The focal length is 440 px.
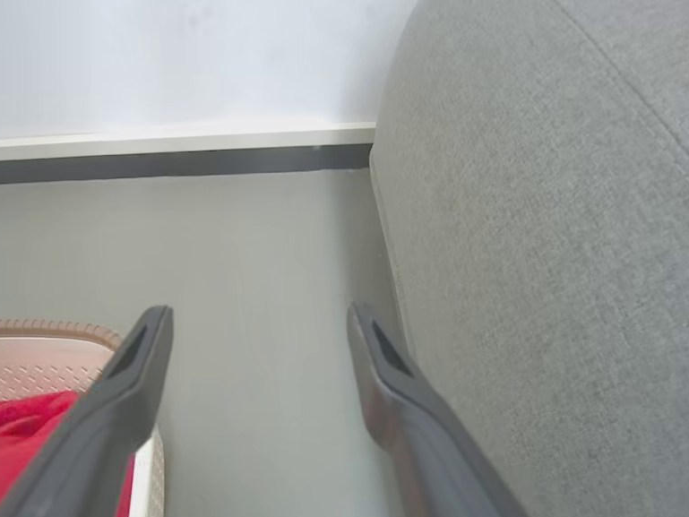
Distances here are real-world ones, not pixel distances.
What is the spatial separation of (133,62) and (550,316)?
466 mm

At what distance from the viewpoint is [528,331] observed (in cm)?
19.9

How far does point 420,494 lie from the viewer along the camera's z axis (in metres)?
0.07

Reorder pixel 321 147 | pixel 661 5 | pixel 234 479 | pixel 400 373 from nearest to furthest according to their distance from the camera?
pixel 400 373, pixel 661 5, pixel 234 479, pixel 321 147

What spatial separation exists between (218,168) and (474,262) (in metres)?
0.43

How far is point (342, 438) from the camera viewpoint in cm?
38.4

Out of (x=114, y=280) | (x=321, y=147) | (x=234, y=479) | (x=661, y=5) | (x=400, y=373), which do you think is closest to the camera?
(x=400, y=373)

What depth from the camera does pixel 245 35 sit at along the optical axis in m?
0.45

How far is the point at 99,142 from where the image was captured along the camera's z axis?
0.51 m

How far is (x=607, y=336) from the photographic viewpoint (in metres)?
0.16

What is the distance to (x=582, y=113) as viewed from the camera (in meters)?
0.20

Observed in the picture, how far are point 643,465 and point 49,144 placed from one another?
0.61 meters

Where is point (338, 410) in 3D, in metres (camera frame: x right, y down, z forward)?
(-0.006, 0.139, 0.399)

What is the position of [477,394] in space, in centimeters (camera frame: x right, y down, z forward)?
(6.9, 7.3, 24.3)

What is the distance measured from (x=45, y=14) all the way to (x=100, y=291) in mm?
292

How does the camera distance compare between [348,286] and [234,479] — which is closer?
[234,479]

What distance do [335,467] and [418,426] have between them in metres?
0.33

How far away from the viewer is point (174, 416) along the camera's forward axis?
1.261ft

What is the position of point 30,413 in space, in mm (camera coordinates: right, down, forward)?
(-242, 121, 297)

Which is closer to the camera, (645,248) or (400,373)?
(400,373)

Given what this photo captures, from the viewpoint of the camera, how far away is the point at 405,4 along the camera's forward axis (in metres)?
0.46

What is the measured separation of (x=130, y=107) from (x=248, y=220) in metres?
0.19

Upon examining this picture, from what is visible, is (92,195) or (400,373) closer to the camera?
(400,373)
